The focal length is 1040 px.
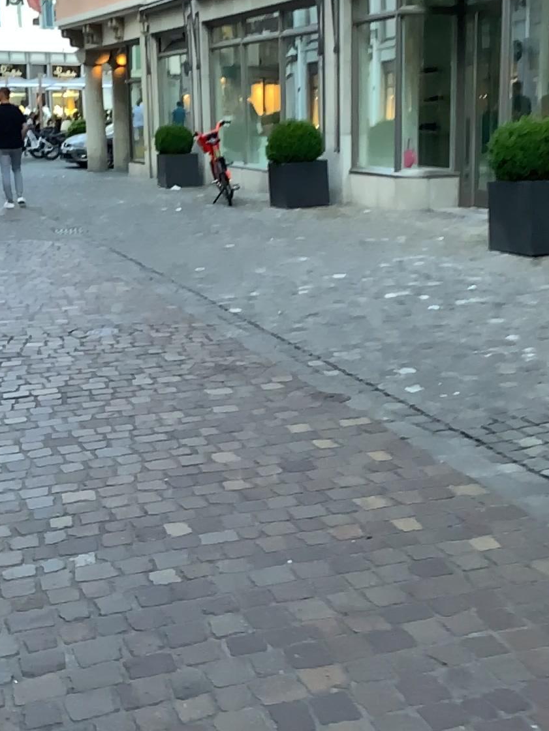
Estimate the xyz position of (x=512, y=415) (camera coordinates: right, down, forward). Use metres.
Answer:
(0.96, 0.20, 4.24)

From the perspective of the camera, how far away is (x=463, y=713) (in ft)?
7.08

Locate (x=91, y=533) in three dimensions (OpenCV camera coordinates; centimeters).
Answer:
(-54, 49, 313)

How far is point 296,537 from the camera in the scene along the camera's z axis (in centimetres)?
308

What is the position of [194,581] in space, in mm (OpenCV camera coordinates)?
(-212, 568, 2803)

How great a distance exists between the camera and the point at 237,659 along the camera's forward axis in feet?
7.86

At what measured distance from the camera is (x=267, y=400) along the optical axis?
452 cm

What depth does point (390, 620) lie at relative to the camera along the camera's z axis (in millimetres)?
2567

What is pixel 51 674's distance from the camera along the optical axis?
235 cm

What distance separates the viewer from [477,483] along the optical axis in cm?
352

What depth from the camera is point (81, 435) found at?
4075 millimetres

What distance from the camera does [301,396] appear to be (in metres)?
4.60
